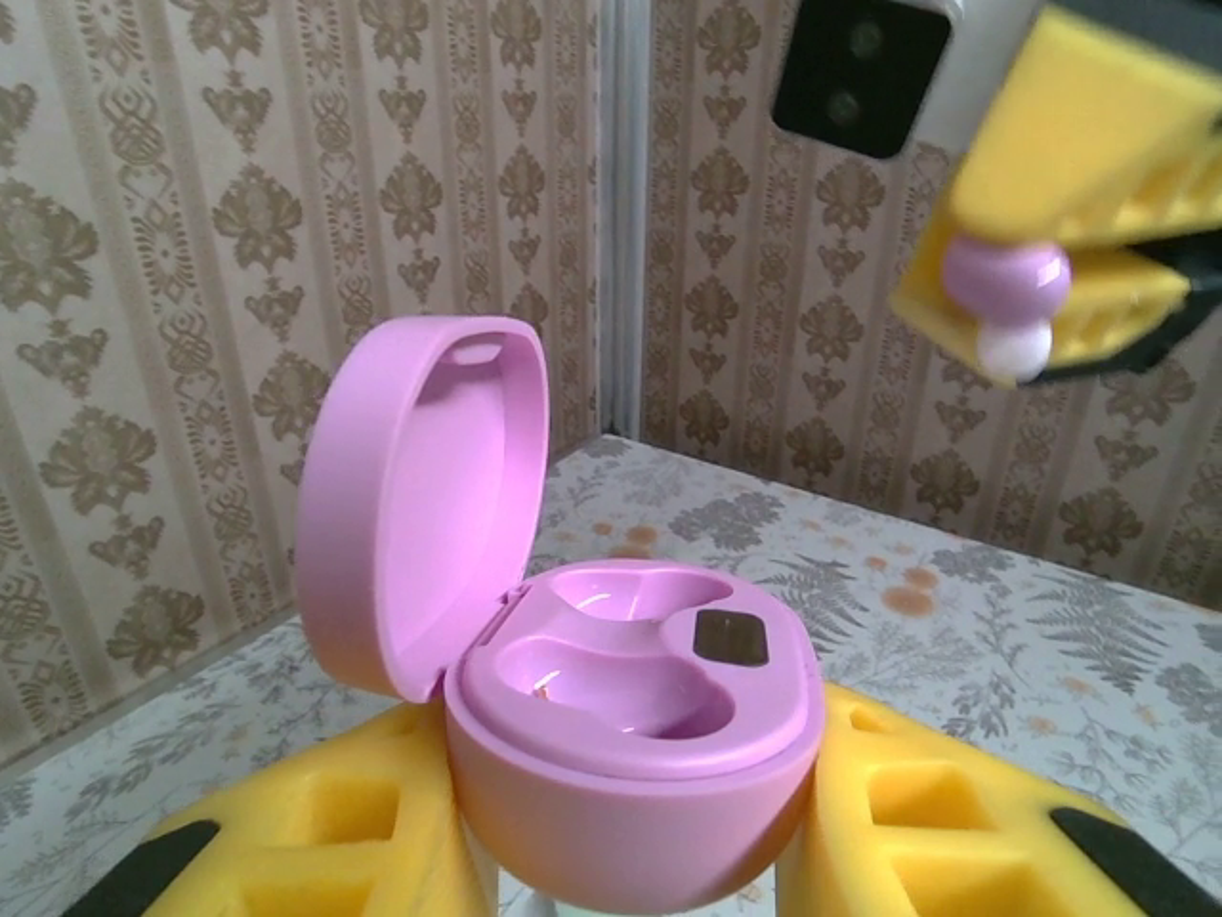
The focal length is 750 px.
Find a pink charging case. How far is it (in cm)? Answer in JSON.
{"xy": [634, 702], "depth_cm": 7.9}
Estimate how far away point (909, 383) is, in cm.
74.6
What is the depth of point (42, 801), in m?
0.433
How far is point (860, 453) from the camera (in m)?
0.804
